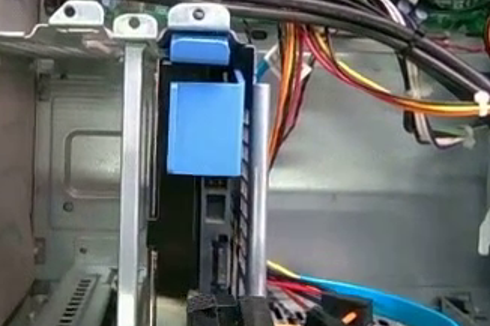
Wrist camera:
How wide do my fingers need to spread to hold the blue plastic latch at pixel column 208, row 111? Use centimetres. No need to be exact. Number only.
2

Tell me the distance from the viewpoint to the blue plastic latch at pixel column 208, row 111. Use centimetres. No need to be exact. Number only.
17

